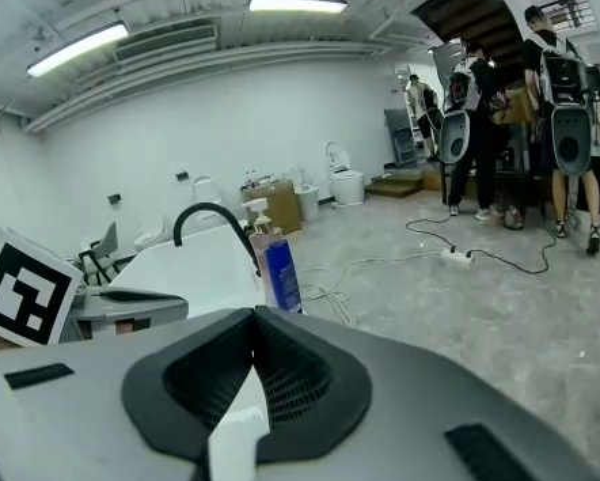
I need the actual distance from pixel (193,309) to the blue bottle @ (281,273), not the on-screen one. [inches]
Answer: 43.6 in
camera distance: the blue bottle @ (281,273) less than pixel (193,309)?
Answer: yes
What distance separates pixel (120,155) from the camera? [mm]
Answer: 2043 mm
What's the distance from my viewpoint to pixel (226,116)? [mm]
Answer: 2462 mm
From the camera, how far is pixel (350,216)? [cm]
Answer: 262.5 cm
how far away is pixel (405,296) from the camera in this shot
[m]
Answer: 1.209 m
